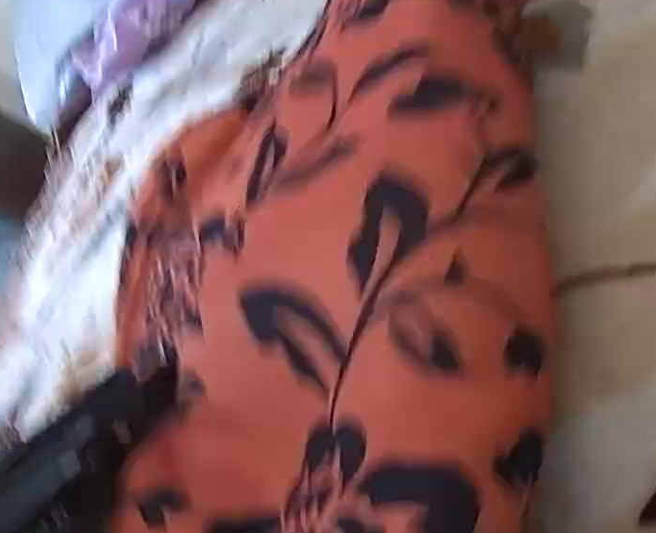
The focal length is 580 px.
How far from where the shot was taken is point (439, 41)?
0.550ft

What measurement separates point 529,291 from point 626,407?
4.1 cm

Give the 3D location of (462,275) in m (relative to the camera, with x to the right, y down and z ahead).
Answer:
(0.030, 0.002, 0.130)

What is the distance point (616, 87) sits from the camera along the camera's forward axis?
0.664 ft

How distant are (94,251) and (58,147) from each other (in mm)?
452

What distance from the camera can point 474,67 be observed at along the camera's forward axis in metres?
0.163

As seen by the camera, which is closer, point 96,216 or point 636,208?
point 636,208

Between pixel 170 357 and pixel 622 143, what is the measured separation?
0.585ft

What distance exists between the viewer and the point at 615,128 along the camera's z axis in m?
0.191

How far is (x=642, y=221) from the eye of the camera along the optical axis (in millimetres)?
162

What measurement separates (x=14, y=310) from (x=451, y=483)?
0.719 meters

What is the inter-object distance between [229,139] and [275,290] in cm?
15.1

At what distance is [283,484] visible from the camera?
0.139m

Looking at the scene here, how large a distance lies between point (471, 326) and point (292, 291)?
0.175 feet

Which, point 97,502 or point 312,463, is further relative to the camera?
point 97,502

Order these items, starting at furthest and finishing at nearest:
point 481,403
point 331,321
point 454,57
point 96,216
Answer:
point 96,216 > point 454,57 > point 331,321 > point 481,403

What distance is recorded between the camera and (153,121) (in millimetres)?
614

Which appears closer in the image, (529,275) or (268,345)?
(529,275)

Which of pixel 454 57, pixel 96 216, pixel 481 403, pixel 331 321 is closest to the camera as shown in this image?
pixel 481 403

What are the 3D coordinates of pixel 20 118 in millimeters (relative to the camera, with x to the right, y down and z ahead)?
(-734, -393, 1240)

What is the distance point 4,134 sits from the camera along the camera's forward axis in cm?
120.9

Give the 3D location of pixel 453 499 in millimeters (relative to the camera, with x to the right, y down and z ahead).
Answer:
(25, 45, 105)

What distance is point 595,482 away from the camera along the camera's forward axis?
4.97 inches
